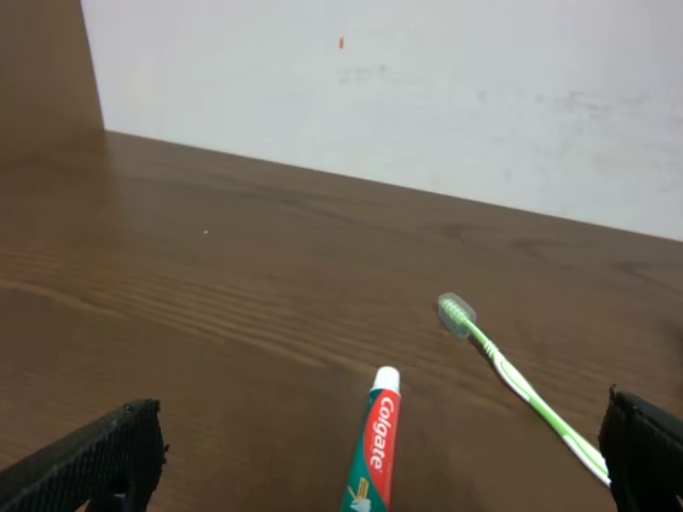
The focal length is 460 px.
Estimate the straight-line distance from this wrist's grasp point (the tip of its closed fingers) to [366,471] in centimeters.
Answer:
16.9

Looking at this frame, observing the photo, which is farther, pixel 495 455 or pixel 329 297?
pixel 329 297

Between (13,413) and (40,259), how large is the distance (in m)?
0.18

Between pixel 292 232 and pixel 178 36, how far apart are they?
1.063 feet

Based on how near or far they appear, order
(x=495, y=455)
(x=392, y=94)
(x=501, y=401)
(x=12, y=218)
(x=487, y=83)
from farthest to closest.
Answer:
(x=392, y=94), (x=487, y=83), (x=12, y=218), (x=501, y=401), (x=495, y=455)

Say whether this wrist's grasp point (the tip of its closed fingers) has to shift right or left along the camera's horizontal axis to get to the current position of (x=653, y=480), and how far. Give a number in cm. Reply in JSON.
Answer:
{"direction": "right", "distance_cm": 4.4}

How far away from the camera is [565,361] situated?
1.154 ft

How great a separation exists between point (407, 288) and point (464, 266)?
77 mm

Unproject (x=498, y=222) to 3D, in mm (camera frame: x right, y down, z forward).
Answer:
(194, -41, 555)

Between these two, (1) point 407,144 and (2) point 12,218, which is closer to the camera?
(2) point 12,218

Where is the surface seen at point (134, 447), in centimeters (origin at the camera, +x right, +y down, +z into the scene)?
(-3.9, 3.7, 9.0)

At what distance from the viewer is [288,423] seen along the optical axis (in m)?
0.29

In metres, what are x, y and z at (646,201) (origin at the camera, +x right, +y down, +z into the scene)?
(0.375, -0.068, 0.539)

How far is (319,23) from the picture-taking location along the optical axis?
55.0 centimetres

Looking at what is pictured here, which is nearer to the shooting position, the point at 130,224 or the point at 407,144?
the point at 130,224

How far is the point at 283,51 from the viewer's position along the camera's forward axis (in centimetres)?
57.9

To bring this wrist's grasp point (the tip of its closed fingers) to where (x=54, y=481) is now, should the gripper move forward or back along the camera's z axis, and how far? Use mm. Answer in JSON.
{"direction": "back", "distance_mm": 25}

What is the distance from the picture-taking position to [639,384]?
33.5cm

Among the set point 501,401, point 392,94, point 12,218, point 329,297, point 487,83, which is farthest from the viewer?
point 392,94

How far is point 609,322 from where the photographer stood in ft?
1.31

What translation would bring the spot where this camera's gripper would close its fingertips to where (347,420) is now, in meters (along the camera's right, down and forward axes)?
(-0.001, 0.071, 0.200)

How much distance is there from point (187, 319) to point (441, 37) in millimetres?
407

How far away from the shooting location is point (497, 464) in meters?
0.27

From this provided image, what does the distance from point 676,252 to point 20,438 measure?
64.6 centimetres

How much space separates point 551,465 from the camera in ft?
0.89

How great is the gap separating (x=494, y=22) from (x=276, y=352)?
1.377 ft

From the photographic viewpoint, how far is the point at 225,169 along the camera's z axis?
62.9 centimetres
